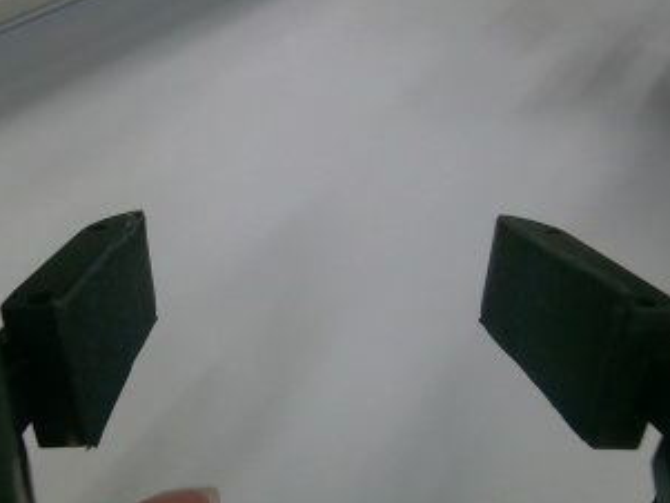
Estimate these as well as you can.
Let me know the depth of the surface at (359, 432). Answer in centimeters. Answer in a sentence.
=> The depth is 16.2 centimetres.
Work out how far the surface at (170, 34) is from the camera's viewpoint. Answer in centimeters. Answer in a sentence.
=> The surface at (170, 34) sits about 22.1 centimetres away.
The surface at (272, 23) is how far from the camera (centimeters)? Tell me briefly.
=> Somewhere near 24.2 centimetres.
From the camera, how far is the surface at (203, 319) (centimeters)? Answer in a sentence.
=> The surface at (203, 319) sits about 16.5 centimetres away.
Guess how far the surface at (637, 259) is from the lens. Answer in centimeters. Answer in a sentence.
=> The surface at (637, 259) sits about 23.1 centimetres away.
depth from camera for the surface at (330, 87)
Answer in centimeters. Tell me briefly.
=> Looks like 23.2 centimetres.
